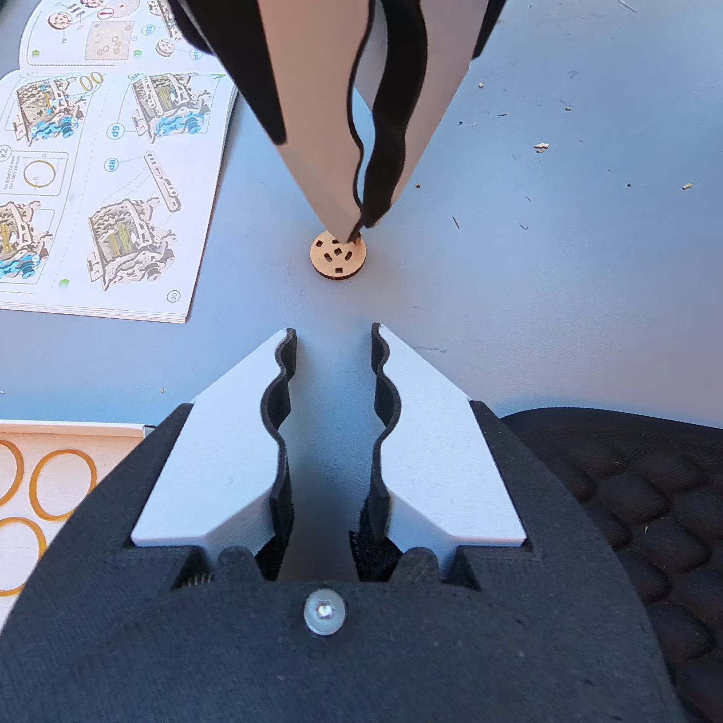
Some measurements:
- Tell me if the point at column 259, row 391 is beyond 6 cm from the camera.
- Yes
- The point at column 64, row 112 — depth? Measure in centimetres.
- Maybe 18.7 cm.
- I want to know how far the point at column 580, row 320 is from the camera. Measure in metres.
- 0.159 m, roughly.
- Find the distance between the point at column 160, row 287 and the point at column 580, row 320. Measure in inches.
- Around 7.4 in, point to point.
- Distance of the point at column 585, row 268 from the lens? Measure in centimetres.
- It's about 16.5 cm away.
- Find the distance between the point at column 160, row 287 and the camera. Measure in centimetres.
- Approximately 16.3 cm.
